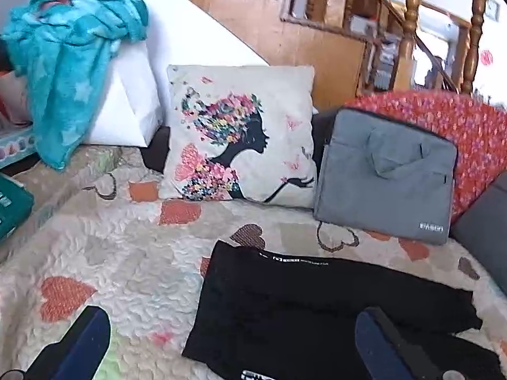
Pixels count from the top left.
Which image half, right or left, should the arm drop a lid in so it shares a side with the grey bag at column 387, row 172?

right

Suppose a camera move to centre the grey bag at column 387, row 172 is too small. Which side of centre will the grey bag at column 387, row 172 still be on, right or left?

right

